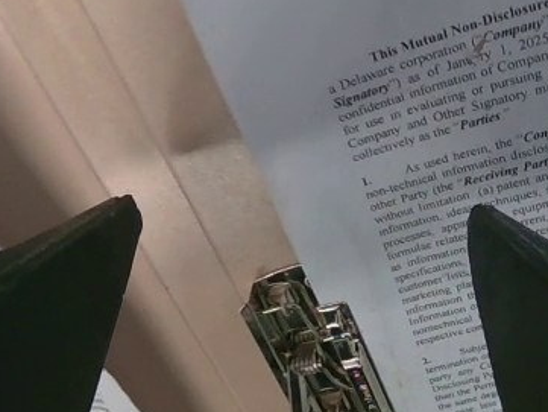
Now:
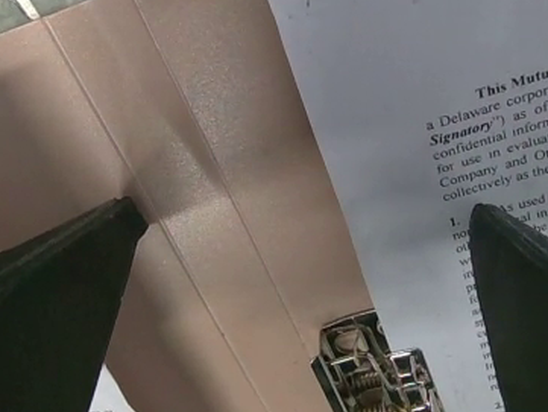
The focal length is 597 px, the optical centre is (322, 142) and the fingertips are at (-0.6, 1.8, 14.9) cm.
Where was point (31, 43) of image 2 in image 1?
out of view
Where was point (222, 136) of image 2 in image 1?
[153, 103]
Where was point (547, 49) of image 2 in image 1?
[431, 15]
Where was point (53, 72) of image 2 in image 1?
[2, 44]
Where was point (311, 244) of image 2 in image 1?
[239, 203]
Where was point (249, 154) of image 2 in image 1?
[178, 120]
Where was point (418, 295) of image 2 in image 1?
[340, 252]
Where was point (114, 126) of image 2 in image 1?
[57, 94]
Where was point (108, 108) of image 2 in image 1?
[50, 77]
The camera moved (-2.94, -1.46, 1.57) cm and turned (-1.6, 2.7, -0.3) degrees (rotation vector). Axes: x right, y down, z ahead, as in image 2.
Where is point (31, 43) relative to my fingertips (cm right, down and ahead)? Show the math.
Same point in image 1: out of view, so can't triangulate
Depth by eye ~ 13.1 cm
Right of the camera = (x - centre x) * depth / focal length = (31 - 322) * 13.1 / 597 = -6.4 cm
Down from the camera = (y - centre y) * depth / focal length = (43 - 142) * 13.1 / 597 = -2.2 cm
Offset = (right, down, depth) - fingertips = (-6.4, -2.2, 13.1) - (-0.6, 1.8, 14.9) = (-5.8, -4.0, -1.8) cm
Would closing now pinch that exact spot? no
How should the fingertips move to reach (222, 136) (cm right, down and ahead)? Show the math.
Same point in image 1: (153, 103)
Lens distortion: small
Corrected for the turn = (153, 103) rotated by (1.6, -2.7, 0.3) degrees = (122, 85)
Disparity in x = 122 - 222 = -100 px
Pixels from centre = 122 - 322 = -200 px
Depth = (focal length * move right - pixels from centre * move ahead) / disparity = (597 * (-2.94) - (-200) * 1.57) / (-100) = (-1755.18 - (-314)) / (-100) = -1441.18 / (-100) = 14.4 cm
Right of the camera = (x - centre x) * depth / focal length = (222 - 322) * 14.4 / 597 = -2.4 cm
Down from the camera = (y - centre y) * depth / focal length = (136 - 142) * 14.4 / 597 = -0.1 cm
Offset = (right, down, depth) - fingertips = (-2.4, -0.1, 14.4) - (-0.6, 1.8, 14.9) = (-1.8, -1.9, -0.5) cm
Would closing now pinch that exact spot? maybe
